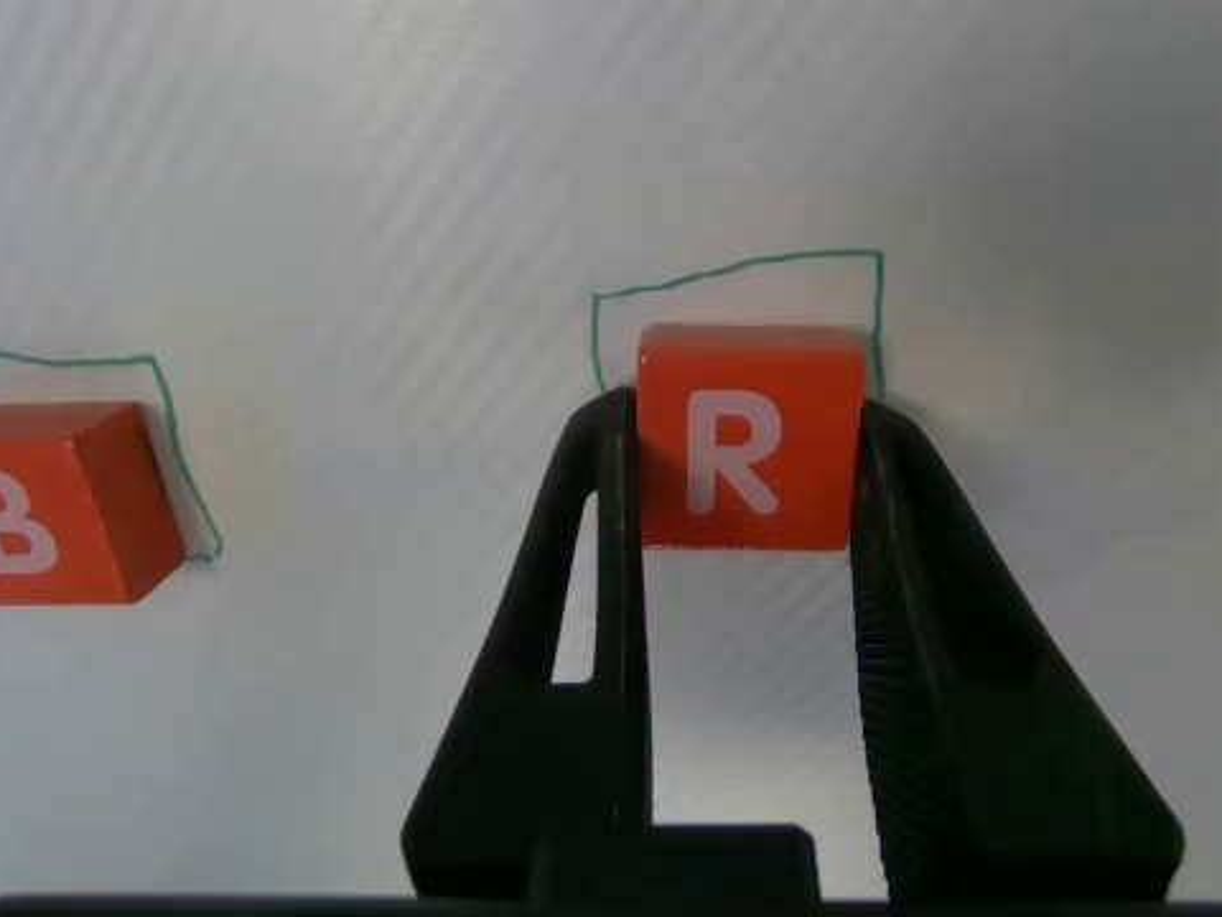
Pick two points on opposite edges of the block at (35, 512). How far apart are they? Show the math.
Real span ~ 3.1 cm
Endpoints: (32, 406), (39, 605)
Apparent span = sqrt((39 - 32)**2 + (605 - 406)**2) = 199 px
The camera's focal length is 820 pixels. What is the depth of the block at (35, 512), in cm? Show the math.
Depth = focal length * real span / apparent span = 820 * 3.1 / 199 = 12.8 cm
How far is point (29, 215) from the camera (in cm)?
12.0
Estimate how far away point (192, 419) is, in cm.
13.2
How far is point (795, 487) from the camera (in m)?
0.112
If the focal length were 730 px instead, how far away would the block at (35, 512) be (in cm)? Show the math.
Depth = focal length * real span / apparent span = 730 * 3.1 / 199 = 11.4 cm
